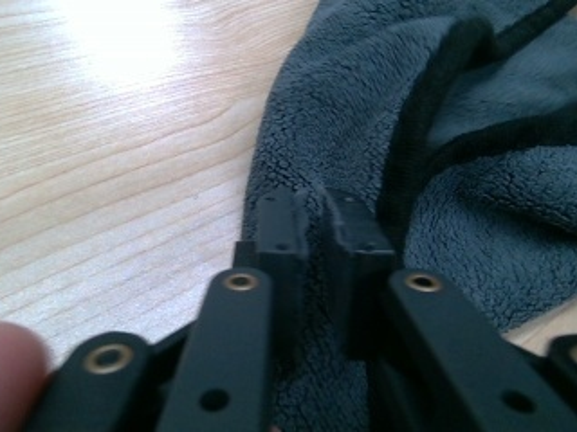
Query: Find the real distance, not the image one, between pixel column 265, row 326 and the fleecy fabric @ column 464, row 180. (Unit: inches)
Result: 4.3 in
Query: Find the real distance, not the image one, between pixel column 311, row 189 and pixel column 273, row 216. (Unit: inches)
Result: 1.1 in
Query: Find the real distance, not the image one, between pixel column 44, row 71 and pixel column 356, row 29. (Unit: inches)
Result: 4.9 in
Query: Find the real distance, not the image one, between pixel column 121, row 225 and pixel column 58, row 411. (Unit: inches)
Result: 3.0 in
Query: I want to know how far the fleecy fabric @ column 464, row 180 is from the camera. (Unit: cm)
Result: 14.3 cm
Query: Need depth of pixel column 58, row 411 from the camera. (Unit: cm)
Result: 4.9 cm
